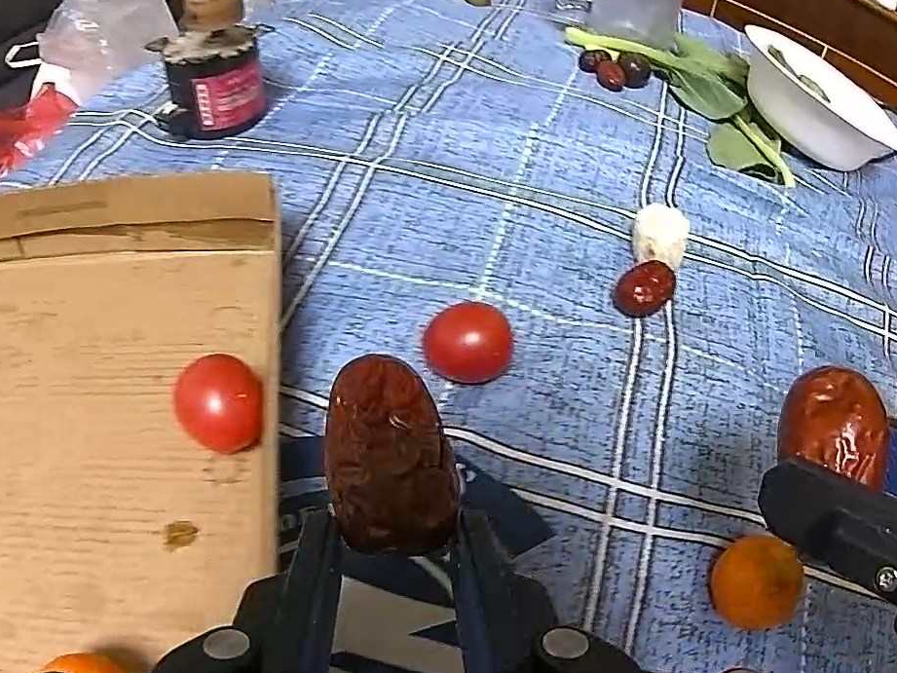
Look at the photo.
Q: With 12 o'clock as straight ahead, which is closer to the direction of the small orange fruit at [755, 578] for a viewer in front of the camera looking back at it: 9 o'clock or 3 o'clock?
[A] 9 o'clock
[B] 3 o'clock
A: [A]
Q: Along the image's horizontal, which way should someone push the small orange fruit at [755, 578] to move it toward the dark red date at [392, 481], left or right?
[A] right
[B] left
A: [B]
Q: To set a sponge in the opposite half of the image from the white bowl at [841, 129], should the robot put it in the left or right half?
[A] left
[B] right
A: [A]
